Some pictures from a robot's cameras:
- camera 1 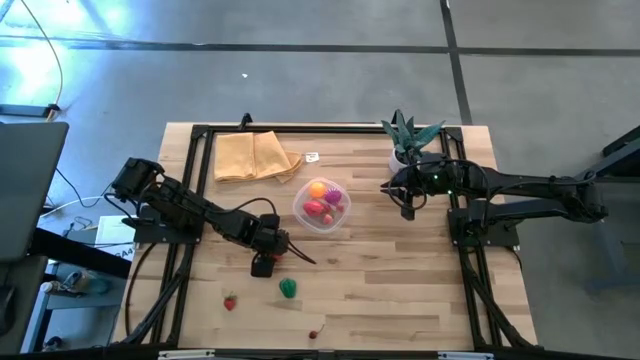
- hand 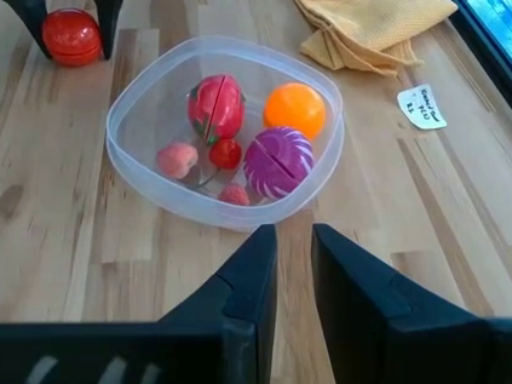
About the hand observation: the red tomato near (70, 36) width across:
2.1 inches
